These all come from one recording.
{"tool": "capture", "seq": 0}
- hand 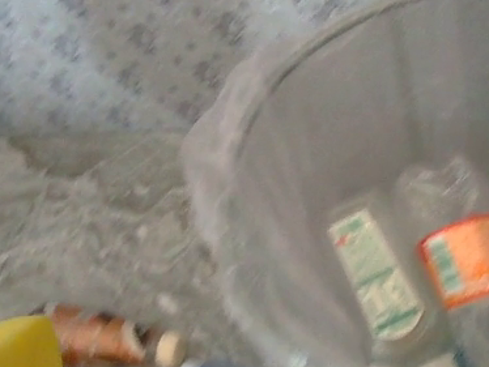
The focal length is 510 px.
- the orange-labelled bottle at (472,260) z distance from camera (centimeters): 27.4
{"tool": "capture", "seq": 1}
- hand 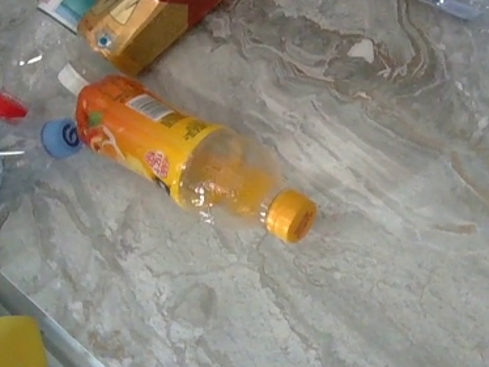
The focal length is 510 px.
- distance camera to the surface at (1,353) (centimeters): 8.8
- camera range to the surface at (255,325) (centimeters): 34.1
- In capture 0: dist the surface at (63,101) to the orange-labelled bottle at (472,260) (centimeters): 64.2
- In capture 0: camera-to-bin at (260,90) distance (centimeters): 29.7
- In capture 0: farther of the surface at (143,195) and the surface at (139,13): surface at (143,195)
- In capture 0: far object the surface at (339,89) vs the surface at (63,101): surface at (63,101)
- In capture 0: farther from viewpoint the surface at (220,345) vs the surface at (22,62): surface at (22,62)
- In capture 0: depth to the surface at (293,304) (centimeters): 23.9
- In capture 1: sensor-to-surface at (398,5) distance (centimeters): 36.7
